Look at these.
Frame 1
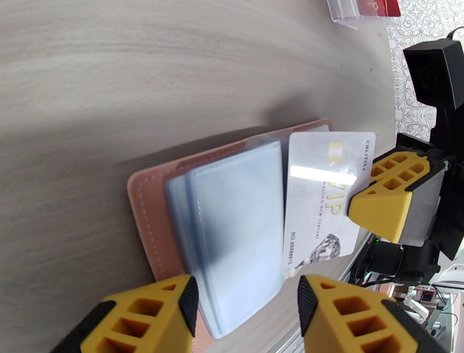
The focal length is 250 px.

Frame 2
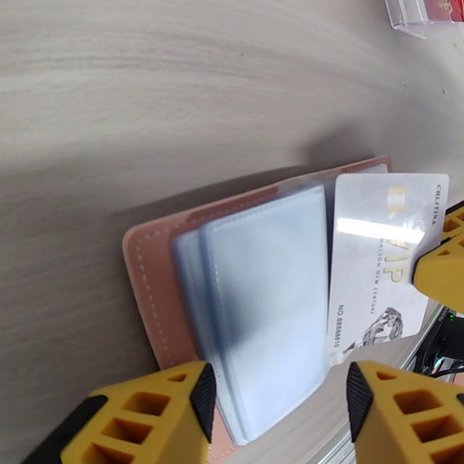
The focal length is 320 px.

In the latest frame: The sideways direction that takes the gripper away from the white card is left.
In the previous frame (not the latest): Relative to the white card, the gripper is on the left.
